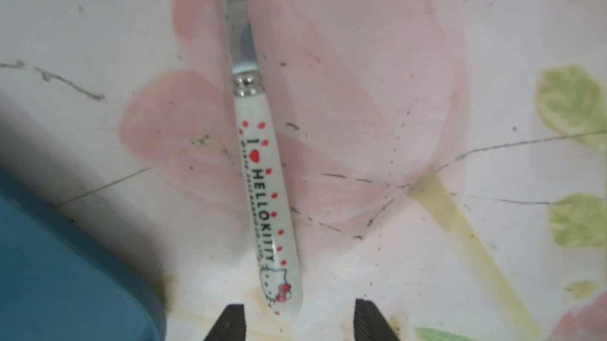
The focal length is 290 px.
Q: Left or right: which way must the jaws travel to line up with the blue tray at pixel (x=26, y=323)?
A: Left
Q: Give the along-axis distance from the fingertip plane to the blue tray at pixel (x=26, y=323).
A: Approximately 1.1 centimetres
